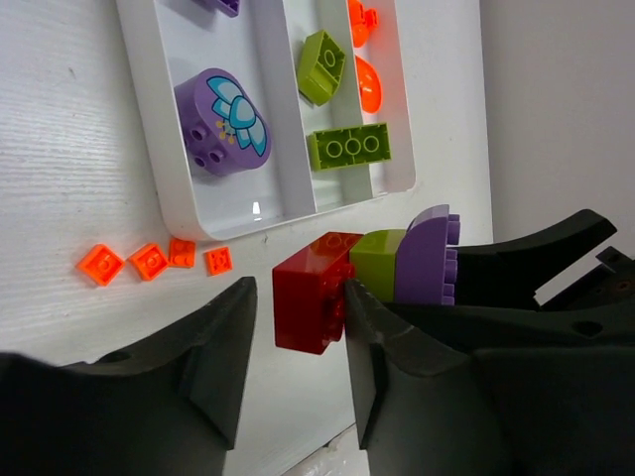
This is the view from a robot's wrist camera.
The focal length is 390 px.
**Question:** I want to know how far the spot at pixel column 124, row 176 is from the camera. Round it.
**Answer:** 0.21 m.

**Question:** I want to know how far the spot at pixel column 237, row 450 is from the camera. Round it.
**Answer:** 0.27 m.

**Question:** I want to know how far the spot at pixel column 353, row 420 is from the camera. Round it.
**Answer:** 0.37 m.

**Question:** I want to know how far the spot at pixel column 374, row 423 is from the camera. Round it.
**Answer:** 0.07 m.

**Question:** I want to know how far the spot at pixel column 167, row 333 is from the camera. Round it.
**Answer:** 0.09 m.

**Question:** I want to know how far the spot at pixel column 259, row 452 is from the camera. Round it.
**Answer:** 0.28 m.

